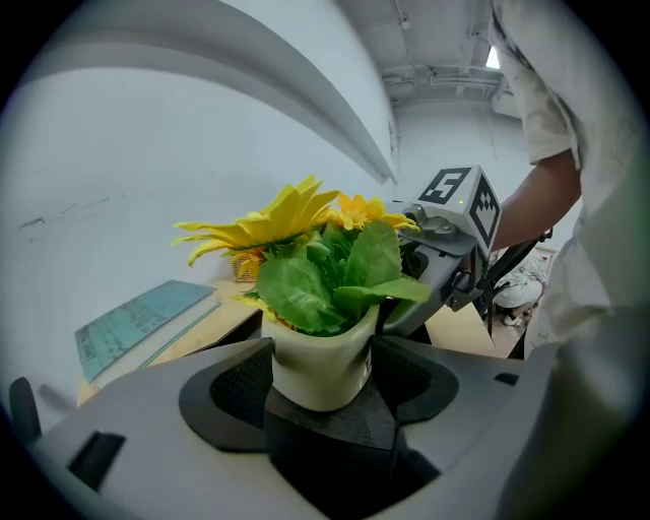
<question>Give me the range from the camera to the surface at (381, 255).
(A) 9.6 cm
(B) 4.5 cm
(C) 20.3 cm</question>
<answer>(A)</answer>
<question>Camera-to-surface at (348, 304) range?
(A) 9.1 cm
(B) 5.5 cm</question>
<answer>(A)</answer>
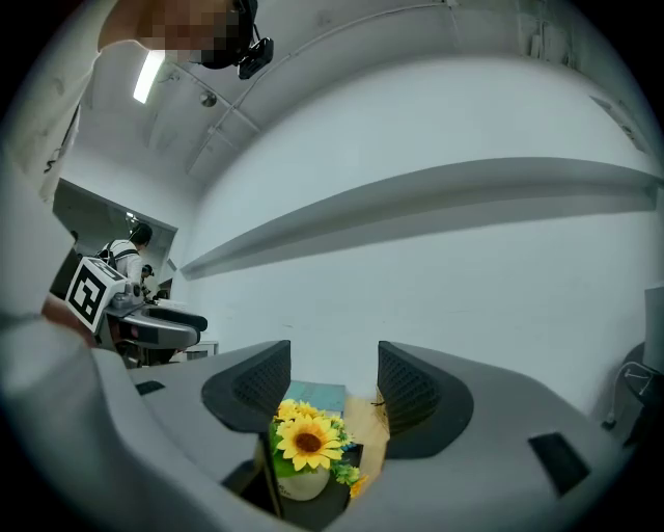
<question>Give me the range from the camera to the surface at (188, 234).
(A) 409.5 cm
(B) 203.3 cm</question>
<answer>(B)</answer>
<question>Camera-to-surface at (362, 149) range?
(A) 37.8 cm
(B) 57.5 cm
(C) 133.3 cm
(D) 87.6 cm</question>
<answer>(B)</answer>
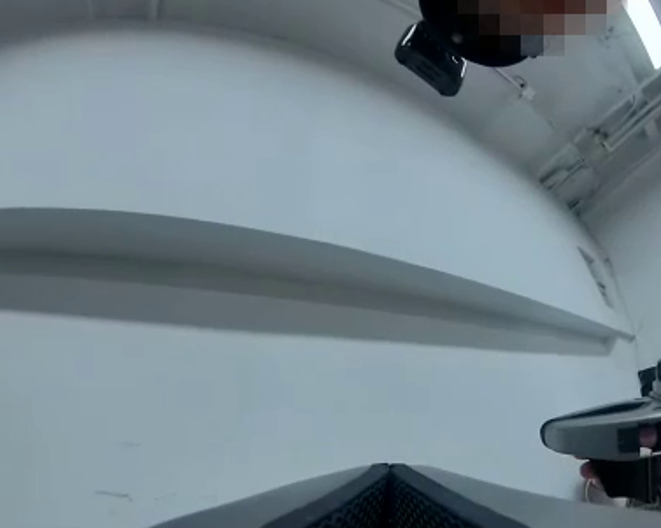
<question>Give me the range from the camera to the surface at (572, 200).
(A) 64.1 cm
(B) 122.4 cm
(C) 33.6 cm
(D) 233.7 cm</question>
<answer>(D)</answer>
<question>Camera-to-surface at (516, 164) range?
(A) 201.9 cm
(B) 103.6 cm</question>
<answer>(A)</answer>
